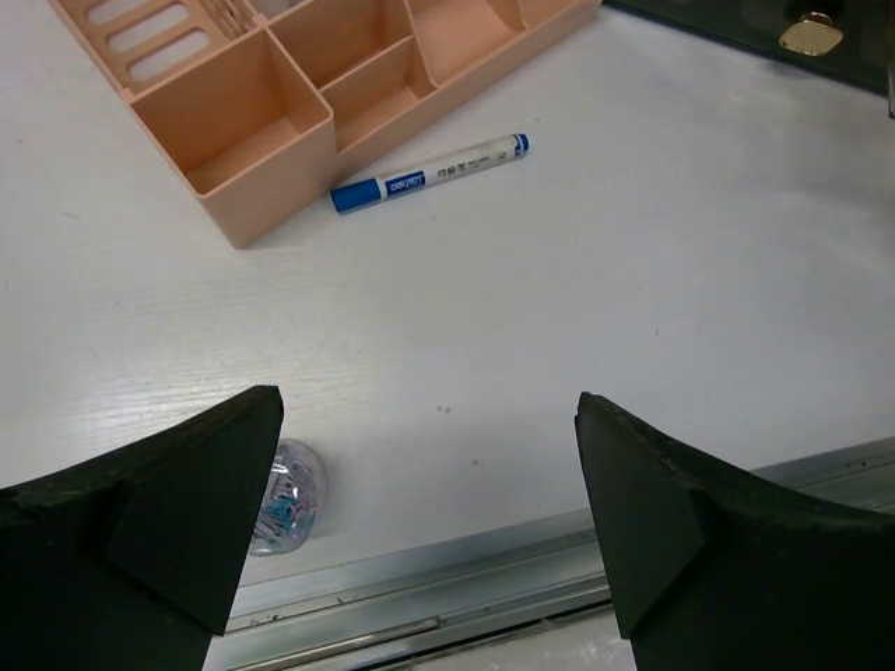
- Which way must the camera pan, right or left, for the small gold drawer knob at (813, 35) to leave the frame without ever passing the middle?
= left
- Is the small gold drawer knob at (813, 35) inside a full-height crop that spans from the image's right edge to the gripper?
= yes
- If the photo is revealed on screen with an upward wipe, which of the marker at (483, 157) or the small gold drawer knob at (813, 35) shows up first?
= the marker
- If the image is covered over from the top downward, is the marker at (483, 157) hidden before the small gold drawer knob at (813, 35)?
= no
